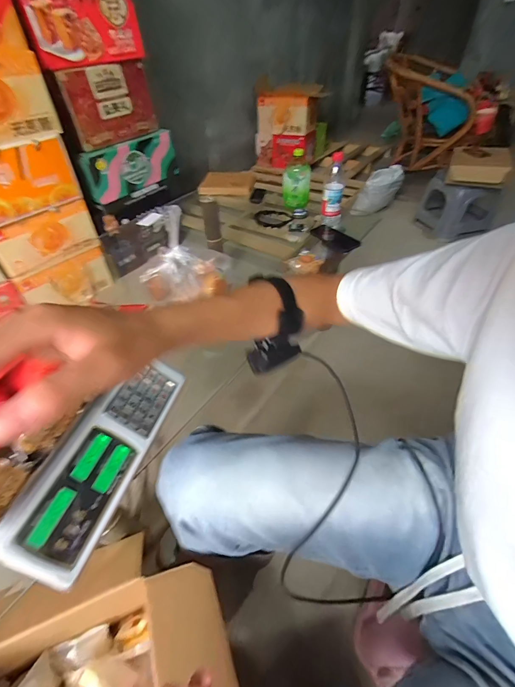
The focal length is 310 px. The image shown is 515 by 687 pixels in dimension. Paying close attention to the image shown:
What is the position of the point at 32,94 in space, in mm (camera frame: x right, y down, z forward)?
(-818, -910, 1008)

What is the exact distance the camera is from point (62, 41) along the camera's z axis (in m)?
1.041

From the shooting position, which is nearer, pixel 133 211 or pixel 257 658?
pixel 257 658

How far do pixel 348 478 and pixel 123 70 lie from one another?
5.557 feet

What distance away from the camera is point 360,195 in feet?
6.647

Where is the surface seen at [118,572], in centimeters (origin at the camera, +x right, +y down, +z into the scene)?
(-27.9, 44.4, 65.3)

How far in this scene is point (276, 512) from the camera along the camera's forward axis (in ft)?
1.322

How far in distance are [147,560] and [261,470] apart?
634 mm

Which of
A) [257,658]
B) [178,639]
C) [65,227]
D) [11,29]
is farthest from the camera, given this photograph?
[65,227]

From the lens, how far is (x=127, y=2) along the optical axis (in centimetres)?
108.7

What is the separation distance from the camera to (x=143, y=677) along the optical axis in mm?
631

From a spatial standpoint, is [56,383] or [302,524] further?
[302,524]

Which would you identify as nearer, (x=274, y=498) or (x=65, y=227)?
(x=274, y=498)

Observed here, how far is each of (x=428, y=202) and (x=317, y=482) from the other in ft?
7.282

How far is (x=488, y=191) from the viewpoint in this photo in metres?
1.907

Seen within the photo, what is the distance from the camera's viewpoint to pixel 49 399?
6.56 inches

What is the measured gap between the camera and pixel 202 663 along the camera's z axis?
565 millimetres

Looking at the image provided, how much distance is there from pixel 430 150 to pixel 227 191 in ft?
5.560

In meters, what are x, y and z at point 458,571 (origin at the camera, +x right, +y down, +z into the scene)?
(0.234, 0.263, 0.413)

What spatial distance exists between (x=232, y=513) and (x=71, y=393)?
0.287m

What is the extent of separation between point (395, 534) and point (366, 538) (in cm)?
3.6

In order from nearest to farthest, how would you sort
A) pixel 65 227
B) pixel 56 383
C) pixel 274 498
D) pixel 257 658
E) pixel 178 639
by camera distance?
pixel 56 383, pixel 274 498, pixel 178 639, pixel 257 658, pixel 65 227

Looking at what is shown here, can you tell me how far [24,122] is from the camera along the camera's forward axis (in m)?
1.012
